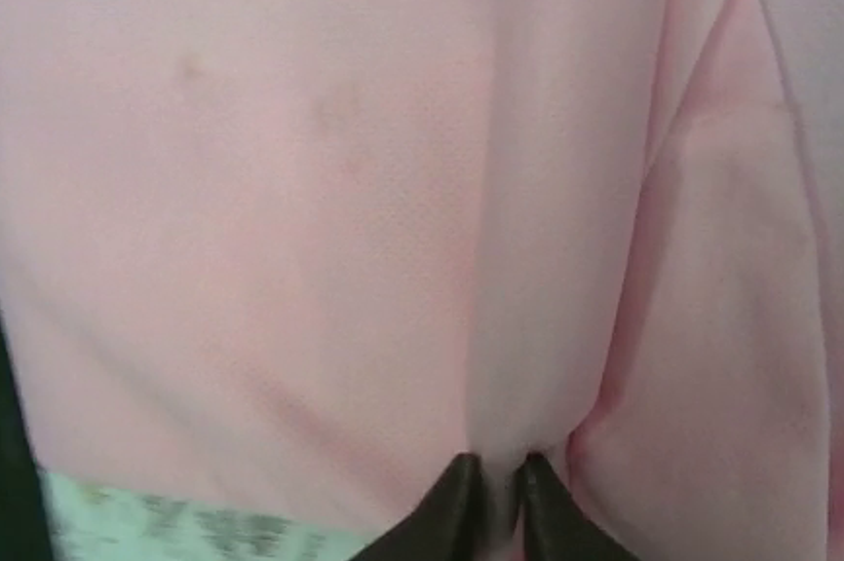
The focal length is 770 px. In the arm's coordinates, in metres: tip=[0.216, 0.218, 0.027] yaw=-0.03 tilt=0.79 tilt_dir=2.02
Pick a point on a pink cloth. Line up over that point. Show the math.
Pink cloth: pixel (359, 189)
Where the gripper would land: (498, 471)
Gap right in the image ≈ -0.036 m
Gap up in the image ≈ 0.054 m
Image right, in the arm's axes = (cos(yaw), sin(yaw)) = (cos(-0.03), sin(-0.03)) = (1.000, -0.030)
Image up, in the arm's axes = (-sin(yaw), cos(yaw)) = (0.030, 1.000)
Move = gap right × image right + gap up × image up = -0.036 × (1.000, -0.030) + 0.054 × (0.030, 1.000) = (-0.034, 0.055) m
Target = tip + move = (0.216, 0.218) + (-0.034, 0.055) = (0.182, 0.273) m
Length of the move = √((-0.034)² + 0.055²) = 0.065 m
Lined up before the move (within 0.02 m)? 0.065 ≥ 0.02, so no
